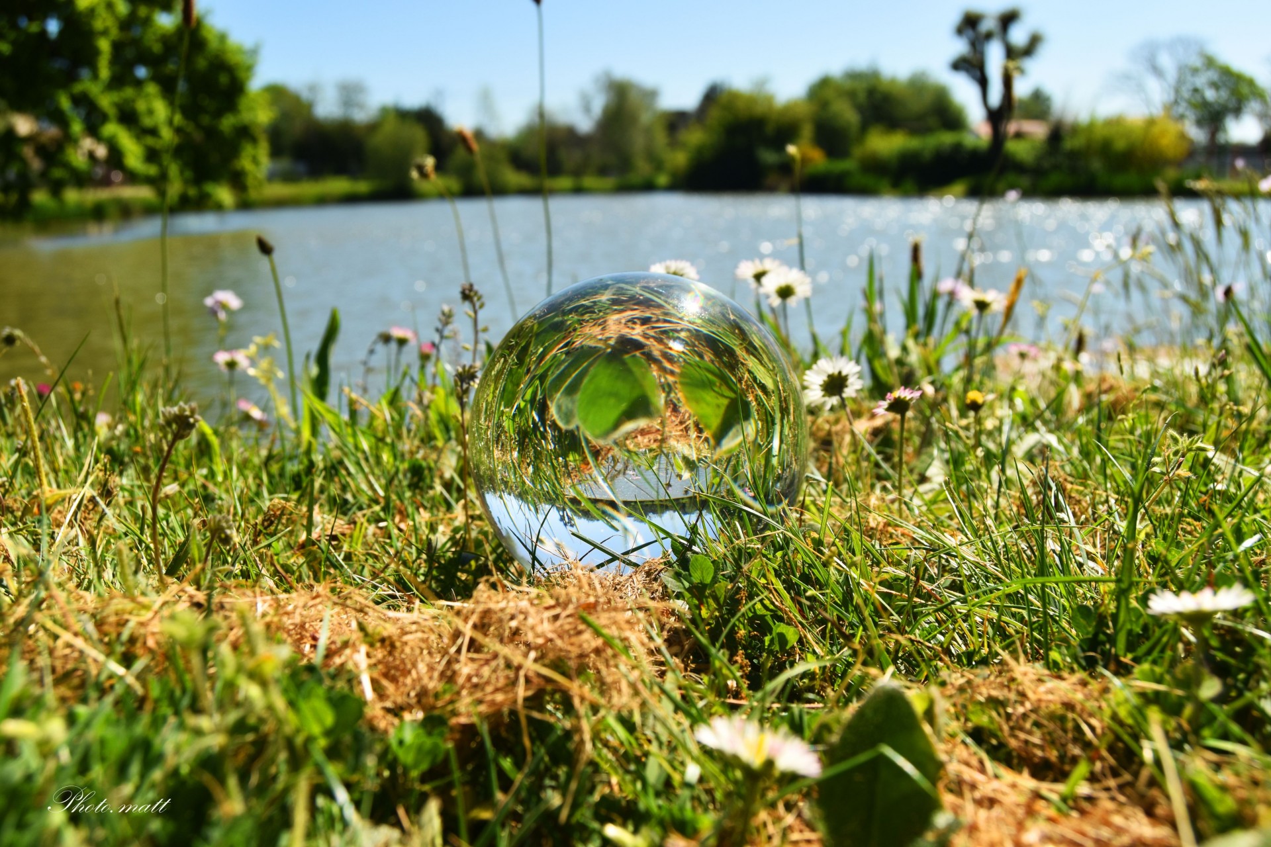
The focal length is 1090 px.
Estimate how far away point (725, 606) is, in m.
0.262
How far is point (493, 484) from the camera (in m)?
0.289
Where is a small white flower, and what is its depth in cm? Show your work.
Location: (759, 746)
Edges: (698, 726), (820, 765)
Size in the image = √((820 − 698)² + (765 − 726)²) = 128 px
Physical size ≈ 2.2 cm
Depth = focal length × physical size ÷ size in the image = 1090 × 2.2 ÷ 128 = 18.7 cm
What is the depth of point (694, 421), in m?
0.276
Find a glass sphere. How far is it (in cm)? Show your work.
Location: (631, 421)
Edges: (473, 471), (791, 372)
Size in the image = √((791 − 473)² + (471 − 372)²) = 333 px
Physical size ≈ 8.6 cm
Depth = focal length × physical size ÷ size in the image = 1090 × 8.6 ÷ 333 = 28.2 cm
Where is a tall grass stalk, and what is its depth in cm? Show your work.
Location: (167, 190)
Edges: (167, 377), (186, 0)
Size in the image = √((186 − 167)² + (377 − 0)²) = 377 px
Physical size ≈ 11.7 cm
Depth = focal length × physical size ÷ size in the image = 1090 × 11.7 ÷ 377 = 33.8 cm
